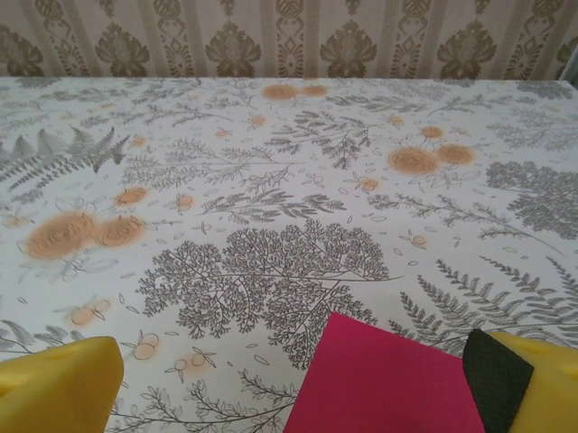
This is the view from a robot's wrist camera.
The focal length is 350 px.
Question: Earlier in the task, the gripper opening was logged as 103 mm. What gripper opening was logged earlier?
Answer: The gripper opening was logged as 103 mm.

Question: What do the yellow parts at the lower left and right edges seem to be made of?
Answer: They look like they are made of plastic.

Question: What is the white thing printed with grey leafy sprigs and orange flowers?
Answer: It looks like a tablecloth or similar table covering.

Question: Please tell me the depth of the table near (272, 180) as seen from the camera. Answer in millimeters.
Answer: In camera coordinates, the table near (272, 180) has a depth of 291 mm.

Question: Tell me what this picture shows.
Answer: A deep pink, flat-sided item lies on a white surface printed with grey plants and orange flowers, with yellow gripper fingers at the lower edges and a beige patterned wall behind.

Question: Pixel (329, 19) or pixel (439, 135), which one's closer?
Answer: Checking pixel (439, 135) against pixel (329, 19), the one with less depth is pixel (439, 135).

